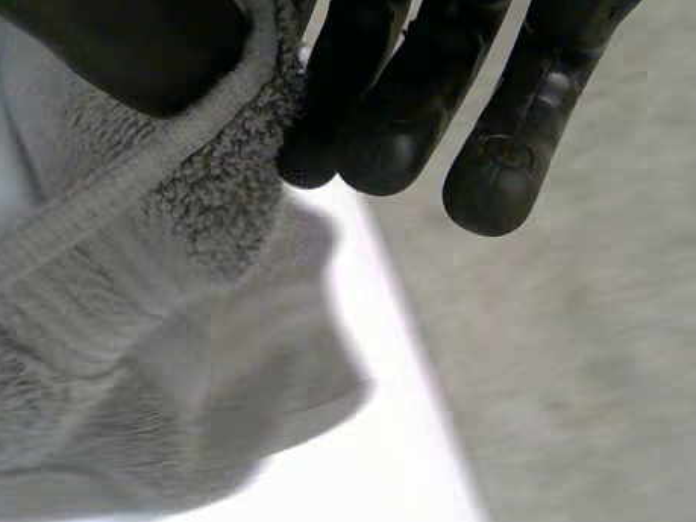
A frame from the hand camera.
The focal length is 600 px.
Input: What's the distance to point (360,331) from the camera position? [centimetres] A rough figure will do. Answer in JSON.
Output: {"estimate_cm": 51}
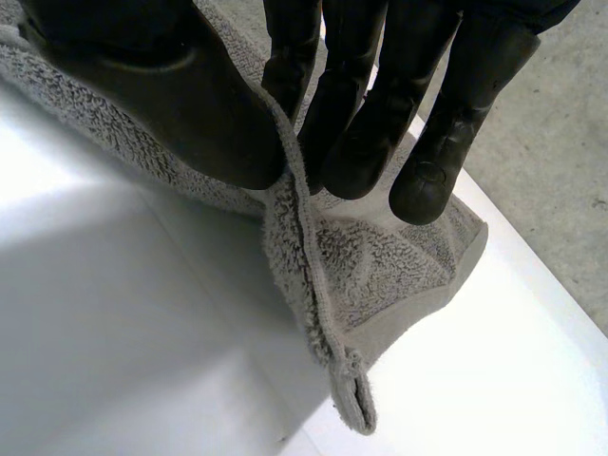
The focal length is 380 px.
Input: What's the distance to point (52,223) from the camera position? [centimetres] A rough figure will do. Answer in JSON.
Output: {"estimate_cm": 13}
